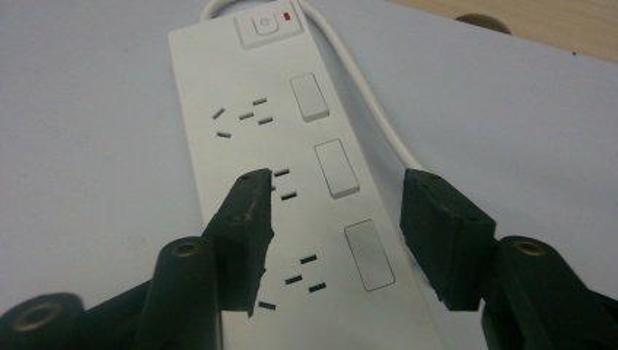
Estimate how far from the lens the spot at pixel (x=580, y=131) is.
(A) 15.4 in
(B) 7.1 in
(B)
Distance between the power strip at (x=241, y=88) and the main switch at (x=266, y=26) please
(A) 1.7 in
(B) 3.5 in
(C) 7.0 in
(A)
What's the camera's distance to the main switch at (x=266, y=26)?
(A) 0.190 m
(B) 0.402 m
(A)
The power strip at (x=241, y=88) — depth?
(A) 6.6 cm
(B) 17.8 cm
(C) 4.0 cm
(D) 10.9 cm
(B)
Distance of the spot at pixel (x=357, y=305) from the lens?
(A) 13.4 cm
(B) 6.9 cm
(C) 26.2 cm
(A)
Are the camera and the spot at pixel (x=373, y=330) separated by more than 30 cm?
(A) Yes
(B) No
(B)
